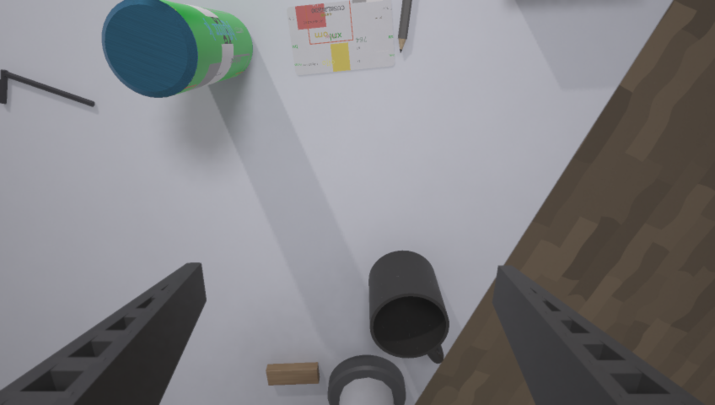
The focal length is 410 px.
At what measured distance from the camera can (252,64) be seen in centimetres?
35.7

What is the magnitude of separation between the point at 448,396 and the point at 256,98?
4.113 feet

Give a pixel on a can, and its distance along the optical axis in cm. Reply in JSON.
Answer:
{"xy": [173, 46], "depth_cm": 22.6}

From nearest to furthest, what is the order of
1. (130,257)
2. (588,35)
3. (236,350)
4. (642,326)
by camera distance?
(588,35)
(130,257)
(236,350)
(642,326)

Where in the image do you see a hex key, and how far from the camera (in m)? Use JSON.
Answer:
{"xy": [38, 85], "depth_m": 0.361}

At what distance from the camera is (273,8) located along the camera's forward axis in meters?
0.340

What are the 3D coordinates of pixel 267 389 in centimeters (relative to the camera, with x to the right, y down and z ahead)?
(-10.7, 22.3, 49.3)

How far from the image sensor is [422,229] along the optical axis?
0.413m

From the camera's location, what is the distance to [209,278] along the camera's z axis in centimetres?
43.7

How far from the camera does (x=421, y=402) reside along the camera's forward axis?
1.334 m

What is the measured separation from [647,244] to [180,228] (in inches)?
46.96

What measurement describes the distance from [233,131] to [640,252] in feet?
3.852

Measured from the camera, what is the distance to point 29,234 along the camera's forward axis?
1.378 ft

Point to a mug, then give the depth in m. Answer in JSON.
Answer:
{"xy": [407, 315], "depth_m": 0.430}

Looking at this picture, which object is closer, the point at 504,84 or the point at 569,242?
the point at 504,84

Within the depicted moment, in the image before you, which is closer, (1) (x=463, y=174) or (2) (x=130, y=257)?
(1) (x=463, y=174)

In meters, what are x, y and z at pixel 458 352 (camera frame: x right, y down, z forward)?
(0.307, 0.455, 1.256)

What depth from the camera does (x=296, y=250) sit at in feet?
1.388

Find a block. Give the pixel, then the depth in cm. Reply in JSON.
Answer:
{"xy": [292, 374], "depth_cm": 46.9}

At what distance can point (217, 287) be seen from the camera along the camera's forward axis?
44.1 cm

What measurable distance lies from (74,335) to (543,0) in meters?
0.581
